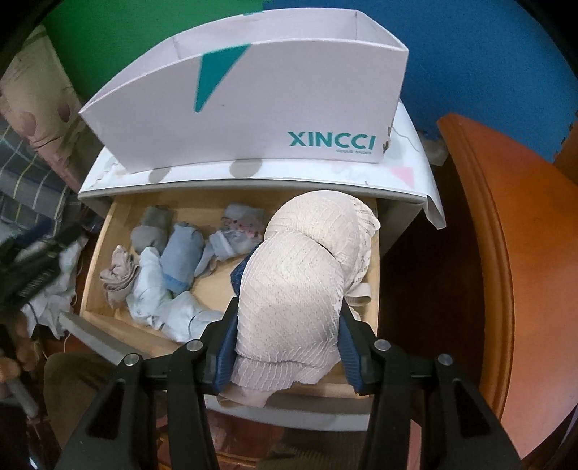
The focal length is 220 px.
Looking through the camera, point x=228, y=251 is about 29.0 cm away.
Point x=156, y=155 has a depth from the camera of 19.7 cm.
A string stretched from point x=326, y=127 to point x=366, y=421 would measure 24.1 cm.
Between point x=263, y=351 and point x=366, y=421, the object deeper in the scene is point x=366, y=421.
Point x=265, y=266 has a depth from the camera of 9.7 cm.
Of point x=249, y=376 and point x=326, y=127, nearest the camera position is point x=249, y=376.
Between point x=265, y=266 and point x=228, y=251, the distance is 20.6 cm.
